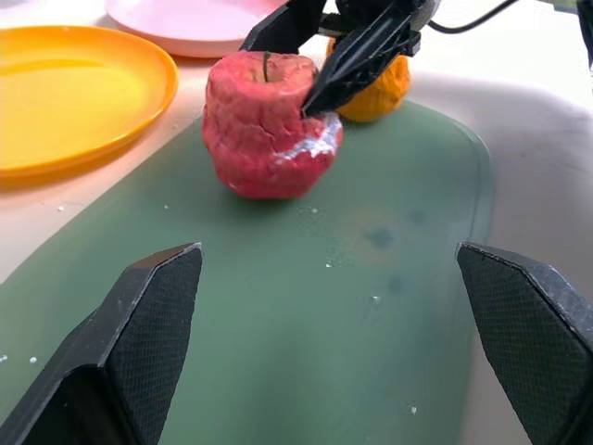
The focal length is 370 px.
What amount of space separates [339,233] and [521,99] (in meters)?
0.251

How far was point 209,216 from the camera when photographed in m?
0.206

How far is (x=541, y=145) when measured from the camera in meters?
0.281

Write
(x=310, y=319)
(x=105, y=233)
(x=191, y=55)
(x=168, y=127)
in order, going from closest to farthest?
1. (x=310, y=319)
2. (x=105, y=233)
3. (x=168, y=127)
4. (x=191, y=55)

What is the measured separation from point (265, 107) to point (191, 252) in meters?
0.092

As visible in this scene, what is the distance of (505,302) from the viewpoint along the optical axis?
79mm

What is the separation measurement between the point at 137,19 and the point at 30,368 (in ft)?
1.174

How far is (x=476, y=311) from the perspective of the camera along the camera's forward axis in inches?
3.62

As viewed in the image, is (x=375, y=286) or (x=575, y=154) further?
(x=575, y=154)

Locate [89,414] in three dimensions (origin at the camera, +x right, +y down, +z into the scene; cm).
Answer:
(-3.3, 3.0, 5.7)

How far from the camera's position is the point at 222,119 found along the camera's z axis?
177 millimetres

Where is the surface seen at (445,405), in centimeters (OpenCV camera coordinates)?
(5.9, 7.2, 14.4)

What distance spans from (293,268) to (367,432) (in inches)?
3.14

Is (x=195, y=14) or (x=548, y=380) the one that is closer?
(x=548, y=380)

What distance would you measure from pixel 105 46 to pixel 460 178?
31.3 centimetres

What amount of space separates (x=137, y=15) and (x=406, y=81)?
0.298 meters

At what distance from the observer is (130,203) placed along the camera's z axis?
0.210 m

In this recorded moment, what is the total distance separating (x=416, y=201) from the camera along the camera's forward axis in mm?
223

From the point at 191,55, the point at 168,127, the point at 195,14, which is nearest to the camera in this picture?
the point at 168,127

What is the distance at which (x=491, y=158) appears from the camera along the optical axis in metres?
0.263

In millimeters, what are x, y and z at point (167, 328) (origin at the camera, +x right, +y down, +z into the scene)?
(-27, 22, 76)

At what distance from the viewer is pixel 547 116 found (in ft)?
1.025

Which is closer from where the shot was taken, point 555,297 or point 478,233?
point 555,297
